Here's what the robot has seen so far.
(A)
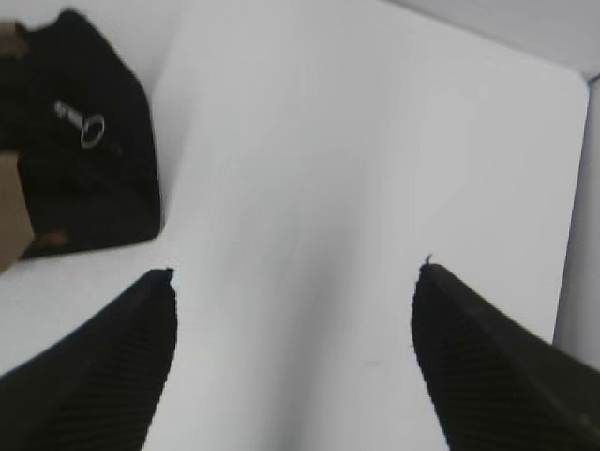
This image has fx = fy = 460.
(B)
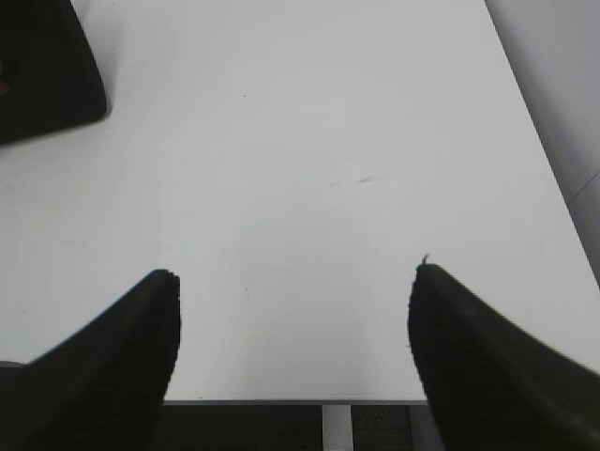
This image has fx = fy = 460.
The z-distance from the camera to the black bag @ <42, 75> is 0.359 metres.
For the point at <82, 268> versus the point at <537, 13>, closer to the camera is the point at <82, 268>.
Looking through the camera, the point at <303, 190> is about 0.388 metres away.
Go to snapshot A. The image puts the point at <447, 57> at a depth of 0.516 metres.
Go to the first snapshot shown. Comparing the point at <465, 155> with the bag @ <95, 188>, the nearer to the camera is the bag @ <95, 188>.
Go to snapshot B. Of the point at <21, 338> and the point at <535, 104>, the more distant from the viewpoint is the point at <535, 104>.
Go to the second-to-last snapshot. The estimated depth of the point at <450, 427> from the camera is 0.100 metres.
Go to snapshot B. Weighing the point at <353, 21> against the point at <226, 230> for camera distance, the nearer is the point at <226, 230>.
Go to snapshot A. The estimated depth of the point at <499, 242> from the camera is 0.488 metres.
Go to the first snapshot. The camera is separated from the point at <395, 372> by 0.451 metres.
